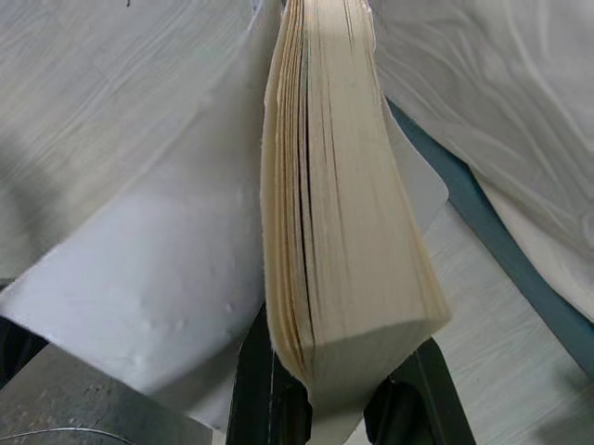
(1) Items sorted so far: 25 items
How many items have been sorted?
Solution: 25 items have been sorted so far.
(2) Measure the straight-line distance from point (x=245, y=48) to the thick paperback book @ (x=340, y=213).
Solution: 4.8 centimetres
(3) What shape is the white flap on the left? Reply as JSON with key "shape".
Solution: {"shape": "flat, four-sided sheet"}
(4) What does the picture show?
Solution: A wrist-camera view shows a thick book with yellowed pages and its white covers splayed open, above a dark gripper and a pale surface.
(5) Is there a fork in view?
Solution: No, there is no fork in view.
